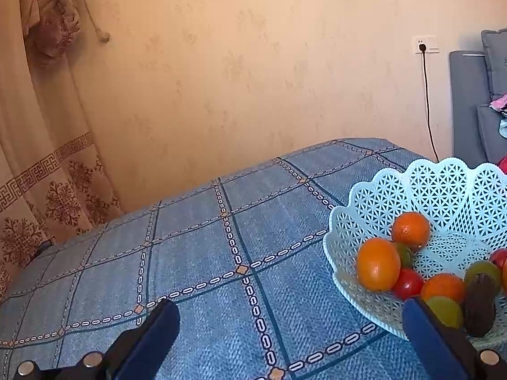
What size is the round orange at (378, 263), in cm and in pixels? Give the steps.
Real span ≈ 4.0 cm
Edges: (378, 237), (378, 291)
Apparent span = 291 - 237 = 54 px
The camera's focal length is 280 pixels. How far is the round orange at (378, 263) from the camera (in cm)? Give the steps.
Distance = focal length * real span / apparent span = 280 * 4.0 / 54 = 20.7 cm
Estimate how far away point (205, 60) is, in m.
0.87
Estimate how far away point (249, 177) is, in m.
0.49
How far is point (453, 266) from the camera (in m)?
0.21
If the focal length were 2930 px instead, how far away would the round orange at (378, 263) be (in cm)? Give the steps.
Distance = focal length * real span / apparent span = 2930 * 4.0 / 54 = 217.0 cm
